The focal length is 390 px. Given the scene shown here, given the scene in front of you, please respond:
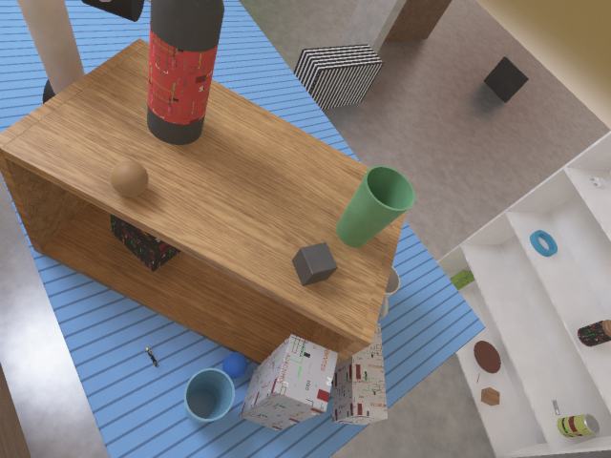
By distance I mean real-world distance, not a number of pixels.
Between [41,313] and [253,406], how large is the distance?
115.2 cm

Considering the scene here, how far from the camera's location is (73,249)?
0.672 meters

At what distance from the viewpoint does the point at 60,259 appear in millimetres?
657

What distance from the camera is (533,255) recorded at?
1524mm

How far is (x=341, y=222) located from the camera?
1.800 ft

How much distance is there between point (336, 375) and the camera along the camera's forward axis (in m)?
0.709

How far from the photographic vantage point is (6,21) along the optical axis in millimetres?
904

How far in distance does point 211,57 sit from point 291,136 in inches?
8.12

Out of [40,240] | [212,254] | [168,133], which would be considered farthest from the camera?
[40,240]

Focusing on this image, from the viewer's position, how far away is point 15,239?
4.761ft

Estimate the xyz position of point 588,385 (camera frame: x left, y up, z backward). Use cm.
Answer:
(-111.9, -61.7, -155.1)

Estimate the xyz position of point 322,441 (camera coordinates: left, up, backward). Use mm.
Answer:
(-28, -359, -663)

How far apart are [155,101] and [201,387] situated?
43.3cm

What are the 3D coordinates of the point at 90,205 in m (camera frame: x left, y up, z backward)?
(0.397, 0.043, -0.724)

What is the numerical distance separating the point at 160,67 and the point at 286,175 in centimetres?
22.2

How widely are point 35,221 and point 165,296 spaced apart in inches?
8.96

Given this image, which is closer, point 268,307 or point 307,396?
point 307,396

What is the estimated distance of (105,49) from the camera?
3.170 feet

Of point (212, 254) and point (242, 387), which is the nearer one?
point (212, 254)

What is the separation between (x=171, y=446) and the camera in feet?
1.924

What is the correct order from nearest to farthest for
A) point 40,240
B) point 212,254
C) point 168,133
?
point 212,254 < point 168,133 < point 40,240

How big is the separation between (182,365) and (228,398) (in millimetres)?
124
